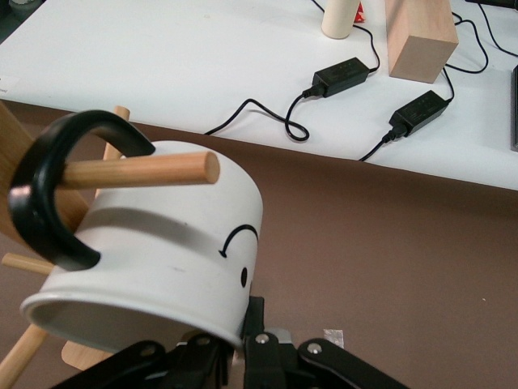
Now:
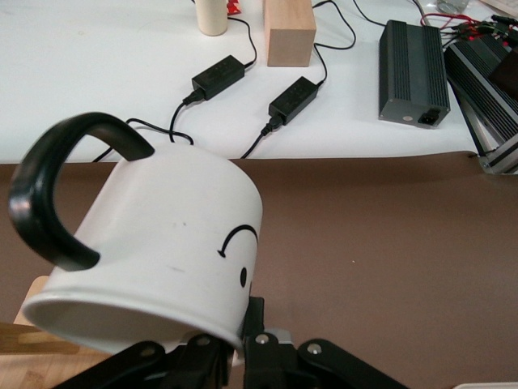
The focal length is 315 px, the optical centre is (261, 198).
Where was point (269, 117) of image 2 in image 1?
[390, 125]
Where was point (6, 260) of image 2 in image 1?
hidden
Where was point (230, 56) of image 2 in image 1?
[355, 58]
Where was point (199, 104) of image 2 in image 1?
[316, 99]
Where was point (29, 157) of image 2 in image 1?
on the gripper
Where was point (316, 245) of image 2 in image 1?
[441, 271]
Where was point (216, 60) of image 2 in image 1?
[340, 60]
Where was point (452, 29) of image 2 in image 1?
out of view
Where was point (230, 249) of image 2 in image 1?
moved
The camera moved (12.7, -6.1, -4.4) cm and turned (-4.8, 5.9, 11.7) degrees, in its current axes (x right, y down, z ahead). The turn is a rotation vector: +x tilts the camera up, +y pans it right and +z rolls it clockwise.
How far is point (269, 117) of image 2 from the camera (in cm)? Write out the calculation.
Same point in image 1: (390, 125)
Lens distortion: small
Without the rotation = (390, 125) rotated by (4.8, -5.9, -11.7) degrees = (337, 78)
Parallax in x = 337 - 269 = 68 px
Pixels from centre = 337 - 261 = 76 px
Depth = (focal length * move right - pixels from centre * move ahead) / parallax = (315 * 12.7 - 76 * (-4.4)) / 68 = (4000.5 - (-334.4)) / 68 = 4334.9 / 68 = 63.7 cm
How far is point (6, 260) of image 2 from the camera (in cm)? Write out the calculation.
Same point in image 1: hidden, so can't triangulate
Depth ~ 46.3 cm
